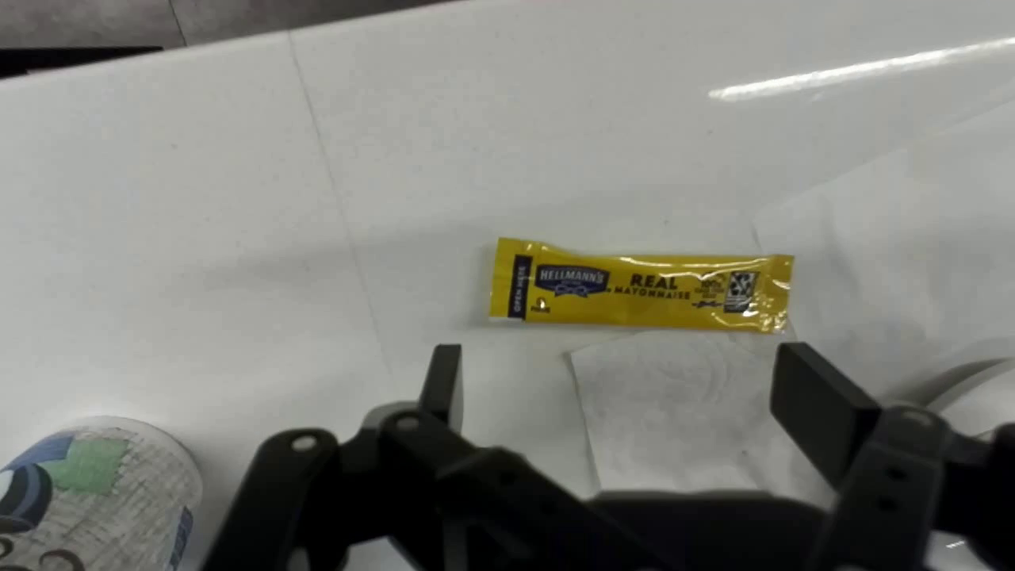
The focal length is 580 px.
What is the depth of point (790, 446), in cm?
24.6
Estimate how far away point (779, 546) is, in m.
0.085
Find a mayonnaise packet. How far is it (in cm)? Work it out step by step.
Location: (642, 290)
Endpoints: (491, 278), (789, 296)
Size in pixels = sqrt((789 - 491)^2 + (296 - 278)^2) = 299 px
True size ≈ 10.9 cm
Depth = focal length * true size / size in pixels = 580 * 10.9 / 299 = 21.1 cm
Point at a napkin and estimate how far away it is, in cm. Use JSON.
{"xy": [666, 413], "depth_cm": 23.4}
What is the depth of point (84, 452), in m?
0.189
